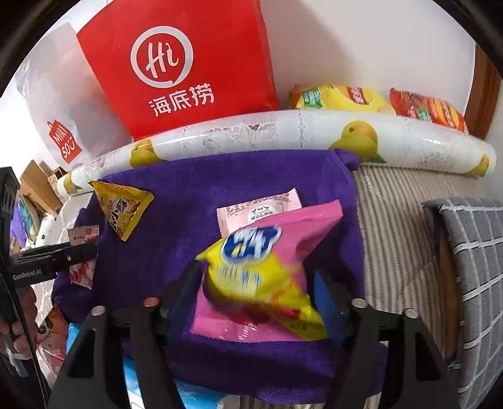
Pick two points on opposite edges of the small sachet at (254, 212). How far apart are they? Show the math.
Actual span: about 7.6 cm
Edge pixels: (218, 222), (299, 200)
Span in the image = sqrt((299 - 218)^2 + (222 - 200)^2) = 84 px
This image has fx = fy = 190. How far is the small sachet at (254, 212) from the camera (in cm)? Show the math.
Depth = focal length * actual span / span in the image = 190 * 7.6 / 84 = 17.2 cm
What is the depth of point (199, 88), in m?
0.182
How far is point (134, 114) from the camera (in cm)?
21.1
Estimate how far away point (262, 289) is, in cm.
8.3
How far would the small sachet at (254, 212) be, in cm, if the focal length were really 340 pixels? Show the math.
Depth = focal length * actual span / span in the image = 340 * 7.6 / 84 = 30.8 cm
